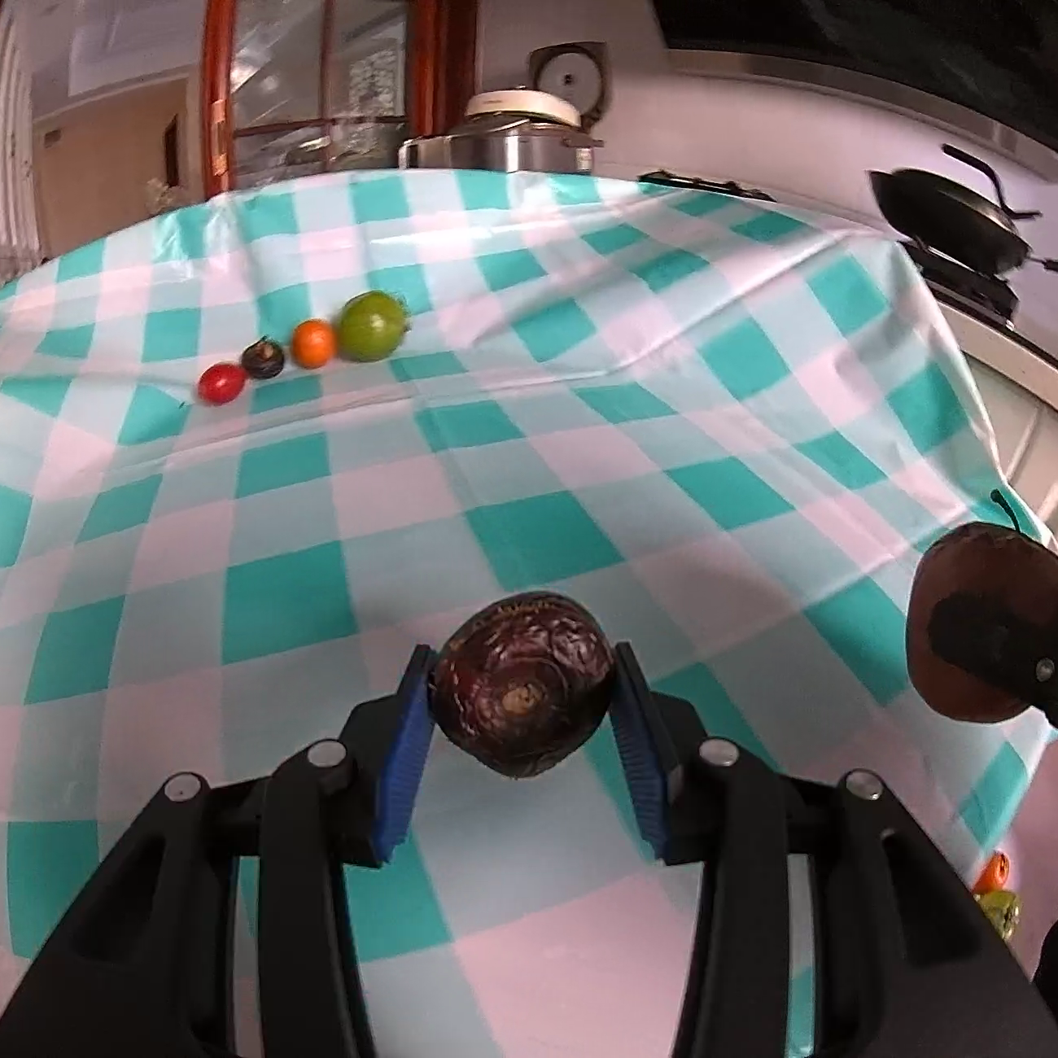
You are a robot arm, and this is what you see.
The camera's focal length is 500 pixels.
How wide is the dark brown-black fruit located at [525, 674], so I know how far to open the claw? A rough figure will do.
Just about 4 cm.
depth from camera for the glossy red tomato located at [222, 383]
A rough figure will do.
Approximately 32 cm.
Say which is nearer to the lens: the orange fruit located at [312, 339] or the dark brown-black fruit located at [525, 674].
Closer: the dark brown-black fruit
